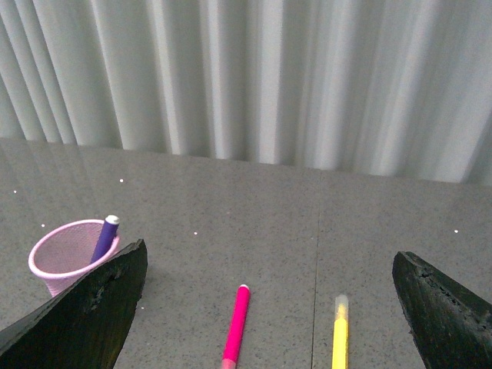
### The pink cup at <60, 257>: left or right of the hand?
Going by the photo, left.

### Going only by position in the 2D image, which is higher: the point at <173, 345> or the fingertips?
The fingertips are higher in the 2D image.

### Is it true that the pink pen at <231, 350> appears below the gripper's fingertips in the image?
Yes.

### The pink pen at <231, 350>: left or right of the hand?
Going by the photo, left.

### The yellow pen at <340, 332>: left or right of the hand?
Going by the photo, right.

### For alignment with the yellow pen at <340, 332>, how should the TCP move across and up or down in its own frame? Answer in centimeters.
You'd move 9.2 cm right and 22.5 cm down.

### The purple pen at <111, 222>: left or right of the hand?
Going by the photo, left.

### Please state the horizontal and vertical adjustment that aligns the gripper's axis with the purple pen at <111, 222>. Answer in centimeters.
Move 14.9 cm left and 12.1 cm down.

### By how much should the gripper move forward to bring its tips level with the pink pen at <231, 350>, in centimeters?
Around 11.0 cm forward.

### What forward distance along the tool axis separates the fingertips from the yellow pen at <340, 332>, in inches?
Close to 5.0 in.

